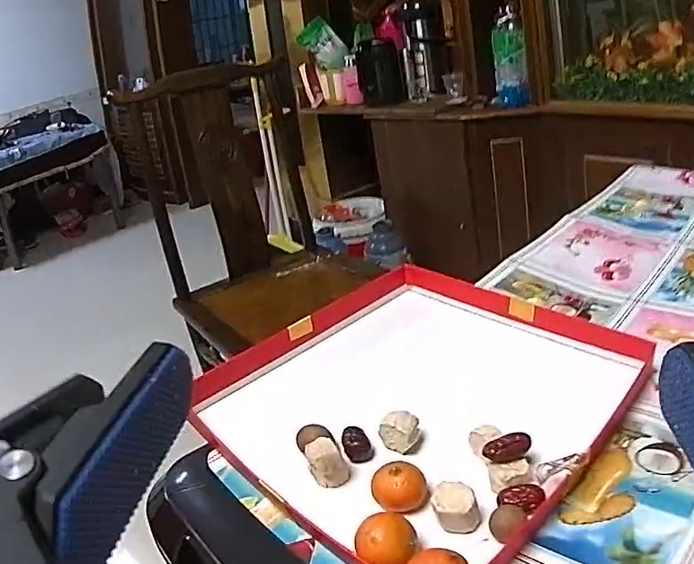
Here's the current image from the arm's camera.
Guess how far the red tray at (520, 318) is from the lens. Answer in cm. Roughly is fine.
46
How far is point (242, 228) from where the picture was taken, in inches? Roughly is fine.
52
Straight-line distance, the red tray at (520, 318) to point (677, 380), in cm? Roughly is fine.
37
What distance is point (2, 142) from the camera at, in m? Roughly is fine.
3.39
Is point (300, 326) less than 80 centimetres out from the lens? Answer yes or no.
yes
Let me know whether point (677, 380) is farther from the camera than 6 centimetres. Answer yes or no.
yes
